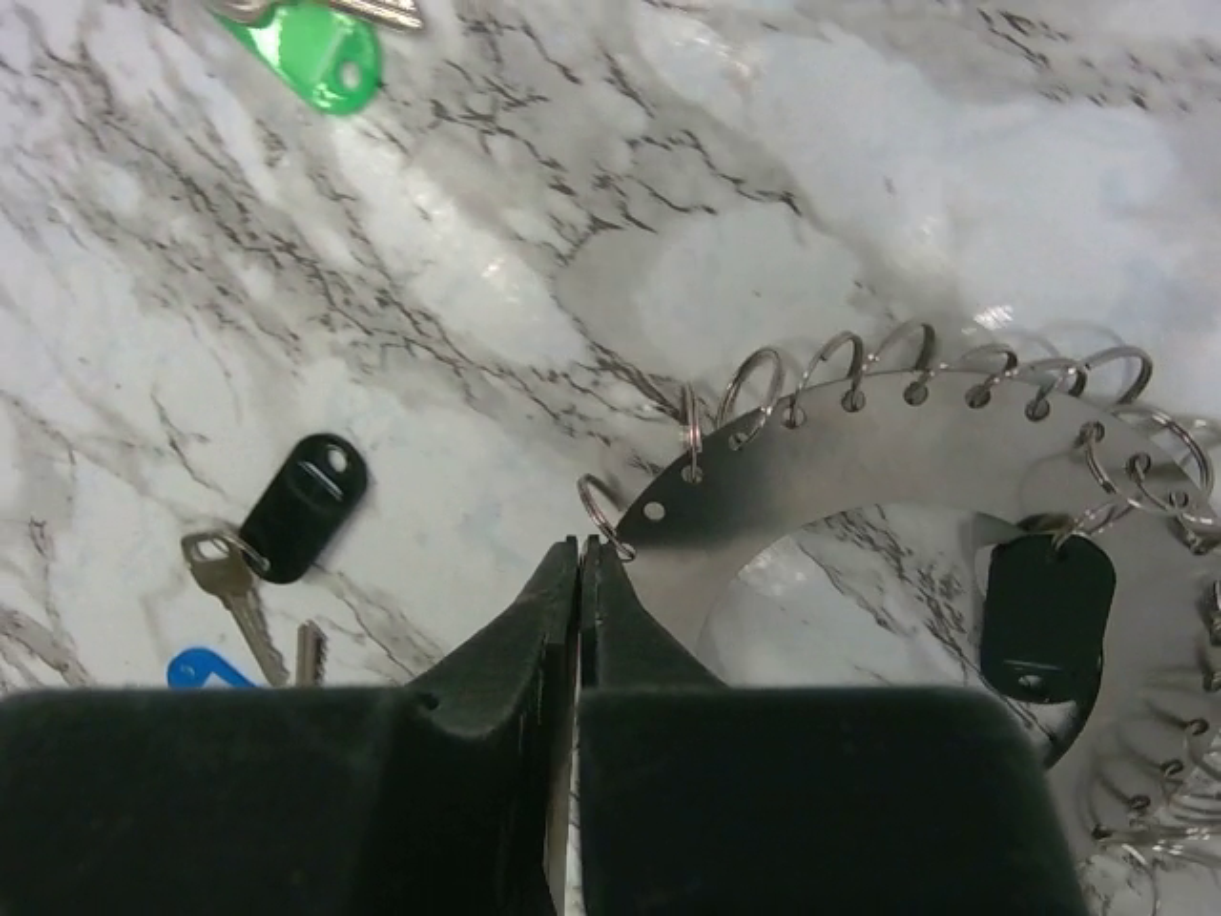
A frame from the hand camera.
Q1. If a visual-servo error is the black tag @ (1050, 596)'s pixel position minus the blue key @ (193, 666)'s, does the x part of that error point left or right?
A1. Right.

Q2. If a divider were set up midway between the black tag @ (1050, 596) and the blue key @ (193, 666), which compartment would the blue key @ (193, 666) end up in, from the camera's view: right or left?
A2. Left.

Q3. If a portrait-mode effect kept the foreground crisp and blurred the background, which of the blue key @ (193, 666) or the black tag @ (1050, 596) would end up sharper?
A3. The black tag.

Q4. Suppose the blue key @ (193, 666) were placed in the black tag @ (1050, 596)'s spot. Would it appear smaller in the camera image than it does now?
A4. No.

